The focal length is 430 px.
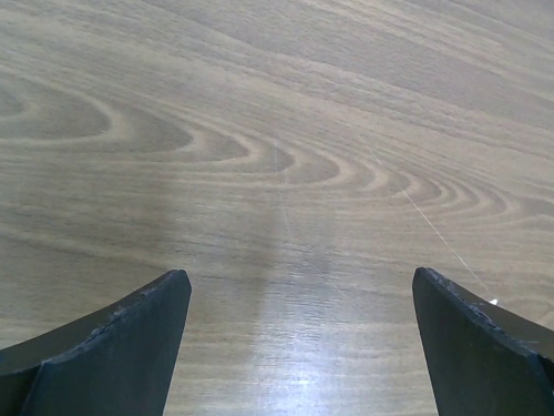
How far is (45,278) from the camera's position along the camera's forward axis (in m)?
0.179

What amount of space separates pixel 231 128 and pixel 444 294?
13.6 centimetres

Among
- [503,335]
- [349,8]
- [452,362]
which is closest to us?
[503,335]

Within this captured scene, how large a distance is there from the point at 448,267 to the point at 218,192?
0.451 feet

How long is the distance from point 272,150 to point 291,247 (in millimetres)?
50

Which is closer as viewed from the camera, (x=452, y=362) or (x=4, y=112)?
(x=452, y=362)

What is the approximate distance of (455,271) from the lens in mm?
243

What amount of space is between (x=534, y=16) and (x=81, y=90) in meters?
0.298

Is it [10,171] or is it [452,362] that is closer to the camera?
[452,362]

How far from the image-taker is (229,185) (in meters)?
0.209

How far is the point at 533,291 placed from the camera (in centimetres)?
26.0

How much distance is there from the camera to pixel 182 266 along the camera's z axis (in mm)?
197

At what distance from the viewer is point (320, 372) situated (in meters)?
0.209

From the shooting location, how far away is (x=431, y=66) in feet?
0.852

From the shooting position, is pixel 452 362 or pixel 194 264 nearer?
pixel 452 362

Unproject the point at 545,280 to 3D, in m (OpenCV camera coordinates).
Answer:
(0.173, 0.046, 0.264)

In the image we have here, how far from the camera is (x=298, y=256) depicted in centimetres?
21.5

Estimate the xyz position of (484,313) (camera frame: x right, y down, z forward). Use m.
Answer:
(0.049, 0.025, 0.097)

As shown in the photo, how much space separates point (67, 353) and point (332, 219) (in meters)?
0.161

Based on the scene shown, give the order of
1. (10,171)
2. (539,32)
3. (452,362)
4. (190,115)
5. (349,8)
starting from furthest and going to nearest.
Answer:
(539,32), (349,8), (190,115), (10,171), (452,362)

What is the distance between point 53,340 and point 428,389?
0.202 m

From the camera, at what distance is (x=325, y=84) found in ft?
0.768

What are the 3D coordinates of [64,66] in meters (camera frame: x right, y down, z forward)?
(-0.092, -0.061, 0.194)
